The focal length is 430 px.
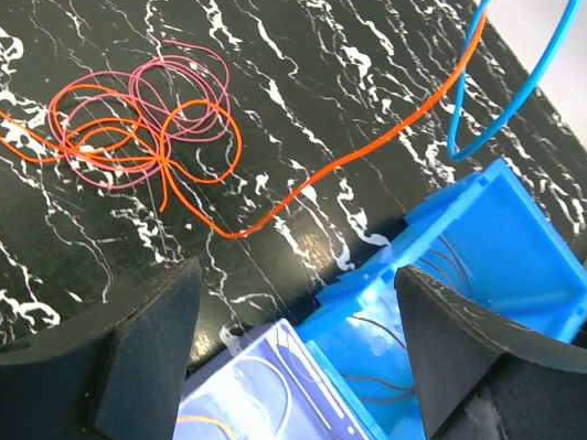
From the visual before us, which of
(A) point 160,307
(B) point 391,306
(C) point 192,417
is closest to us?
(A) point 160,307

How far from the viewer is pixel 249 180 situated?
16.05 inches

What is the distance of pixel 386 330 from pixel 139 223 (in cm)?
24.5

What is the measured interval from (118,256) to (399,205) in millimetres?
283

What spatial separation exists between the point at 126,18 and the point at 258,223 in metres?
0.233

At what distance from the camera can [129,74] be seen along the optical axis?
394 mm

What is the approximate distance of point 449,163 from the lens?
507mm

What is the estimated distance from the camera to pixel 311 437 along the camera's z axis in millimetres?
355

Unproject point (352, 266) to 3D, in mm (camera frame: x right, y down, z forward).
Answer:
(58, 45, 421)

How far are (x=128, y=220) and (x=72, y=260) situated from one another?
52mm

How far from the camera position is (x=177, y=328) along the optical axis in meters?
0.121

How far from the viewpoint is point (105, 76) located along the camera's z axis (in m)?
0.386

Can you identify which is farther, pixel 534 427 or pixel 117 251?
pixel 117 251

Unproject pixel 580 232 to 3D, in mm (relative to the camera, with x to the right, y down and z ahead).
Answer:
(385, 16, 559)

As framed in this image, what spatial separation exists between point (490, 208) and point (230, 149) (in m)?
0.254

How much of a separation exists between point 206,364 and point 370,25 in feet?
1.413

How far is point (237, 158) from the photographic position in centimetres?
40.8

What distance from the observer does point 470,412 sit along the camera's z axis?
0.089m

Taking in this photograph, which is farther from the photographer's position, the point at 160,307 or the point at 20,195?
the point at 20,195

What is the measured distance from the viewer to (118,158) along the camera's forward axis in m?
0.369

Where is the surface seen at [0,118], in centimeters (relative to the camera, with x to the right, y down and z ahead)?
(-23.2, -8.1, 34.5)

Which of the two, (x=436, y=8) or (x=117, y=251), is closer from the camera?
(x=117, y=251)

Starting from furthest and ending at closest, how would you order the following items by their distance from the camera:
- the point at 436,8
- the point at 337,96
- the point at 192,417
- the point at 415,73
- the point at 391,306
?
1. the point at 436,8
2. the point at 415,73
3. the point at 337,96
4. the point at 391,306
5. the point at 192,417
